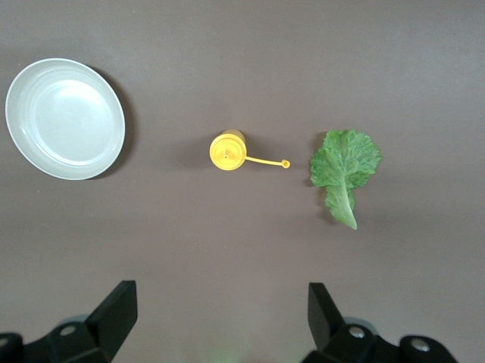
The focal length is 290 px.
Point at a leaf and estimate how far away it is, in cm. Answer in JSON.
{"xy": [347, 158], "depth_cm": 50.0}
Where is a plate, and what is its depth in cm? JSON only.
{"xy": [64, 115], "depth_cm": 50.0}
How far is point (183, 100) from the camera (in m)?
0.50
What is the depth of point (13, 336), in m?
0.11
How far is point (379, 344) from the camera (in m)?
0.10
